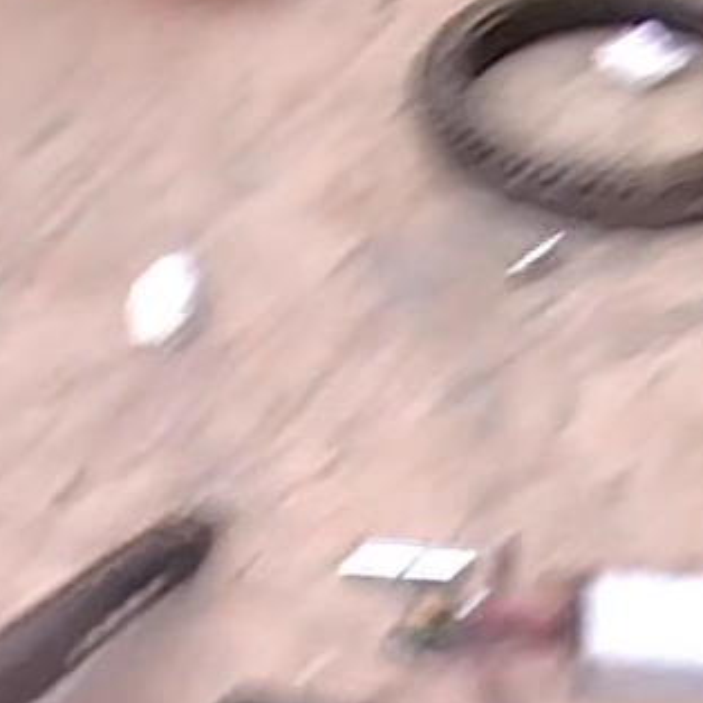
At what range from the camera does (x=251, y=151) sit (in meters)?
1.339

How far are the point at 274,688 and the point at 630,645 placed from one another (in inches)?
8.98

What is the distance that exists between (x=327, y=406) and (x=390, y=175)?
29.1cm

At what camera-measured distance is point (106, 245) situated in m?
1.267

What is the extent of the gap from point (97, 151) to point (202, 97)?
11.7 centimetres

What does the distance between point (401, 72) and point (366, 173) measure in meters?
0.129

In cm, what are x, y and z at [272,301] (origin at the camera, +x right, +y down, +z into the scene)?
(-6.4, -4.1, 119.1)

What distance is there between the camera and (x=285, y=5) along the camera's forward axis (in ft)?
5.167

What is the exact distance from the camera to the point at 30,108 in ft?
4.717

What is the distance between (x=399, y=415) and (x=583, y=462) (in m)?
0.143

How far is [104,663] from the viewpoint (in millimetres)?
919

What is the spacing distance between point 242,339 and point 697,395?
36.1 centimetres

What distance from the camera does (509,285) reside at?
1.215m

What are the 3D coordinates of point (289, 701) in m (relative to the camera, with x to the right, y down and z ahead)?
(-0.038, 0.218, 0.912)

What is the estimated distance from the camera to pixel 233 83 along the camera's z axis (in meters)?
1.415

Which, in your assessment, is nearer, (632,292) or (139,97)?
(632,292)

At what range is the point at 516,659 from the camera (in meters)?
0.948

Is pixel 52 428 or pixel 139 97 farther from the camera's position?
pixel 139 97

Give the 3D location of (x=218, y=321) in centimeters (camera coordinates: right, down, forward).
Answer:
(-10.7, -2.4, 118.2)

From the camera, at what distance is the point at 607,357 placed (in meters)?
1.154
